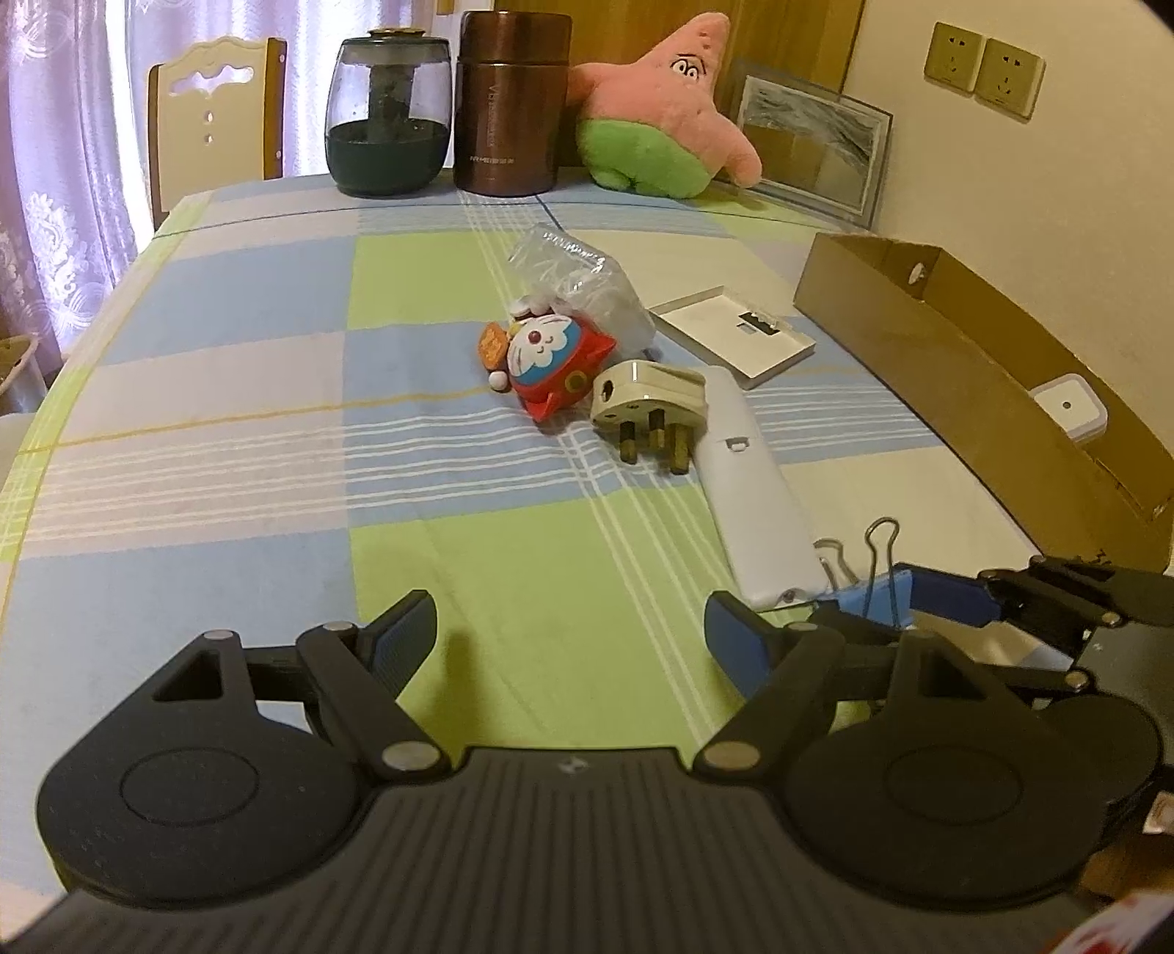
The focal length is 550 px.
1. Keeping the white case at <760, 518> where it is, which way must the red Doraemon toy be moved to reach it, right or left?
right
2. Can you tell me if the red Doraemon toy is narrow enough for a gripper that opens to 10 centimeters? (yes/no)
yes
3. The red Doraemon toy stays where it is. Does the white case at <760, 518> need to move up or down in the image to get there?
up
